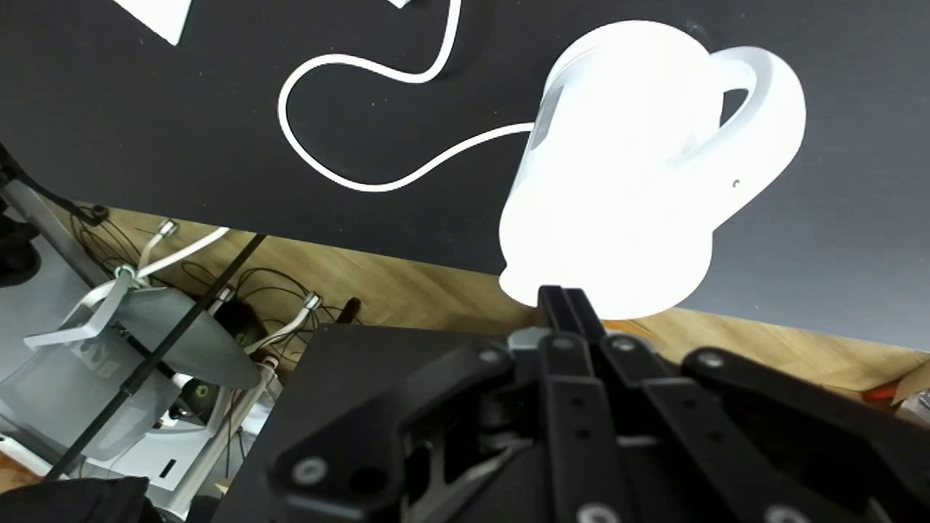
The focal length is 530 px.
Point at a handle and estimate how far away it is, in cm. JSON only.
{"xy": [734, 164], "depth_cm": 25.5}
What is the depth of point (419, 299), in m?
2.02
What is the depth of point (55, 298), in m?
2.50
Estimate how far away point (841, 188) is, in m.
0.43
